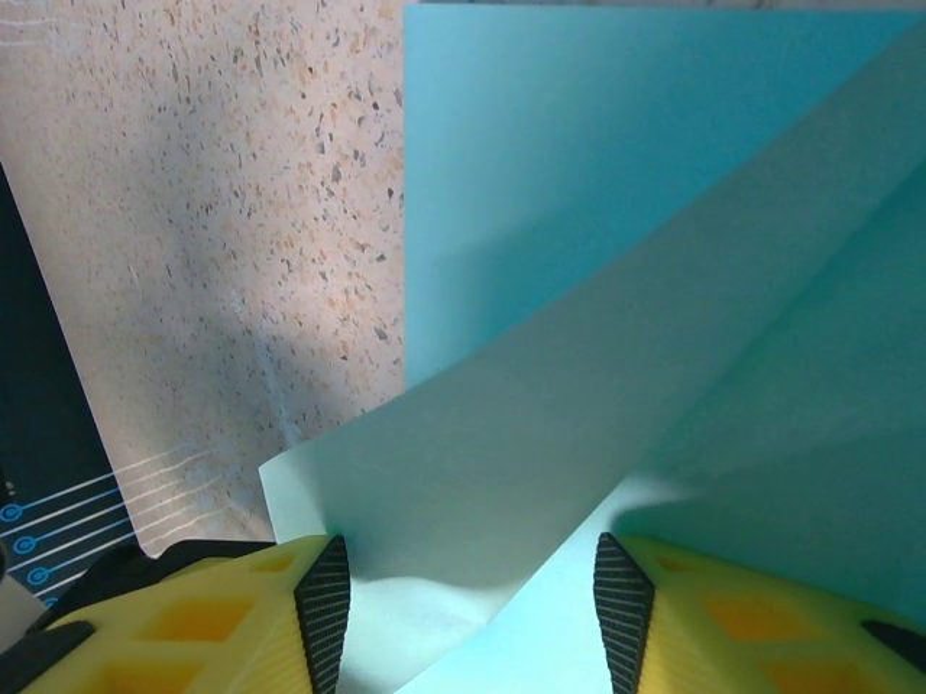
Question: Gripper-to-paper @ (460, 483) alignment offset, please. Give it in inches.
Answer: left 0.1 / up 0.7

